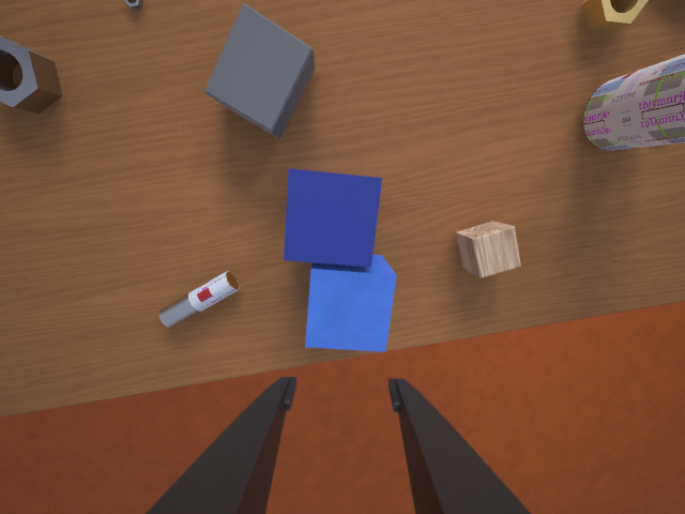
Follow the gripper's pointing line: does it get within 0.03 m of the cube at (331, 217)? no
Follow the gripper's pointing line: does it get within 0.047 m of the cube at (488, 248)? no
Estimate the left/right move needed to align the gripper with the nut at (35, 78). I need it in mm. left by 203 mm
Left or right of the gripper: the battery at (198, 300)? left
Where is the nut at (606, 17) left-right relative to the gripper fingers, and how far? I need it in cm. right by 18.3 cm
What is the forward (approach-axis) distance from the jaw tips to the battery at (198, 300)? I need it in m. ~0.119 m
